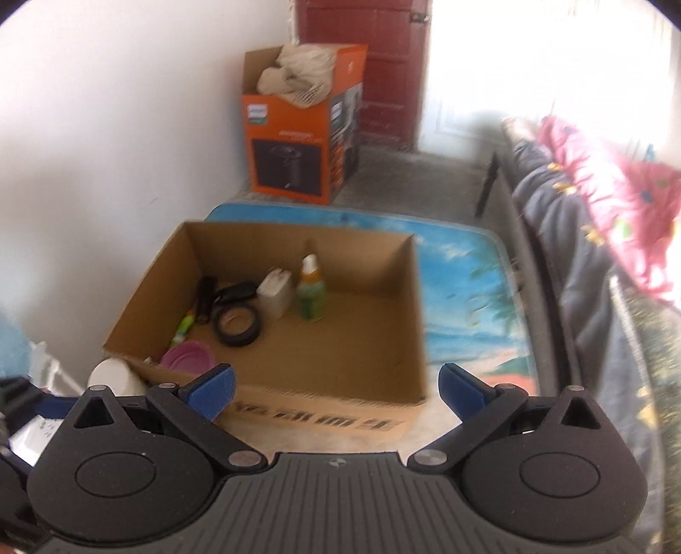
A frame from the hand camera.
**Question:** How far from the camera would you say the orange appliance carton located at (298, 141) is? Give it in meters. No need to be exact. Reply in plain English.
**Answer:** The depth of the orange appliance carton located at (298, 141) is 1.22 metres.

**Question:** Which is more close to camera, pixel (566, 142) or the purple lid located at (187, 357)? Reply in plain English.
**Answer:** In the depth comparison of pixel (566, 142) and the purple lid located at (187, 357), the closer one is the purple lid located at (187, 357).

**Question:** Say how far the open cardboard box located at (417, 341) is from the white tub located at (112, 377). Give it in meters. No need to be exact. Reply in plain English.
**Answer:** The straight-line distance between the open cardboard box located at (417, 341) and the white tub located at (112, 377) is 0.28 metres.

